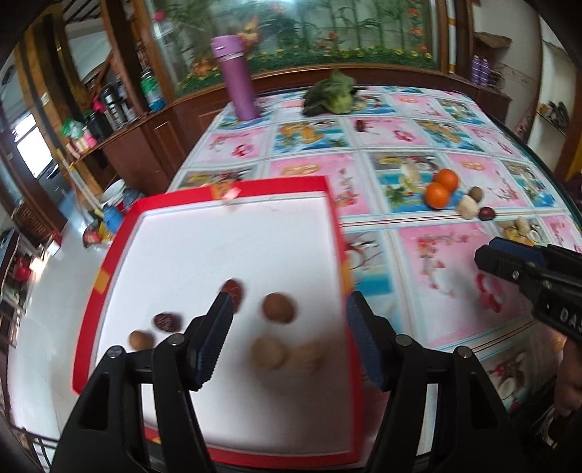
Q: Tell me how far into the scene the purple bottle seen at <245, 99> sits, measured from the camera. Report lengths in inches. Just the number.
A: 17.0
Q: How wide does the hand have to open to take the round brown fruit seen at <277, 306> (inches)? Just the number.
A: 1.0
Q: Give me the direct distance from the small orange seen at <437, 196> to the round brown fruit seen at <277, 306>. Report lengths in inches. Just the number.
A: 8.0
